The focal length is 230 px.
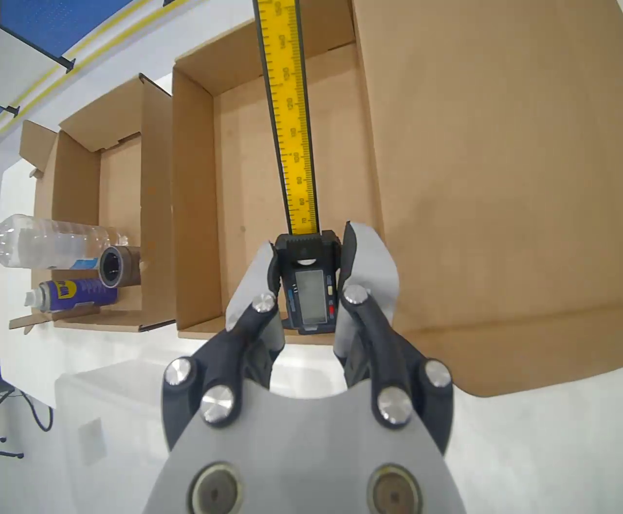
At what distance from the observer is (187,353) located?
1.019ft

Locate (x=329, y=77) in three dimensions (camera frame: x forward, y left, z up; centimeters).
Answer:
(26.1, -2.1, 19.5)

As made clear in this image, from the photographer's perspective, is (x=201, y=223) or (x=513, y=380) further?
(x=201, y=223)

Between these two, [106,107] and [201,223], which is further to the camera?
[106,107]

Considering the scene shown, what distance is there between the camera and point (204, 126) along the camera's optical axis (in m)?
0.297

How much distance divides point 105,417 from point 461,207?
1.628 feet

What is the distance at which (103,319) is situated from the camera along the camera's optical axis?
0.310 meters

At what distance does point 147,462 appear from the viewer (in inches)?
12.90

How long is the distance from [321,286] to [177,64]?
31.6 cm

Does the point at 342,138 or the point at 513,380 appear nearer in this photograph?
the point at 513,380

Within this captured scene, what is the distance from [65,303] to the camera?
293mm

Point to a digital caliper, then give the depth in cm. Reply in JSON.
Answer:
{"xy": [292, 136], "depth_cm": 9.3}

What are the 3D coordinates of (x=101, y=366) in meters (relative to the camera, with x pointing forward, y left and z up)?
(0.375, 0.361, -0.205)

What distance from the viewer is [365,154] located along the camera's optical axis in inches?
9.59

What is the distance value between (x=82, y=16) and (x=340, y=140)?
3060 millimetres

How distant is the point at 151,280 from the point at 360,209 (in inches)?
9.99

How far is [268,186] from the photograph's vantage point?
0.921ft

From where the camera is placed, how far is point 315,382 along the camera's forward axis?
25.1 centimetres
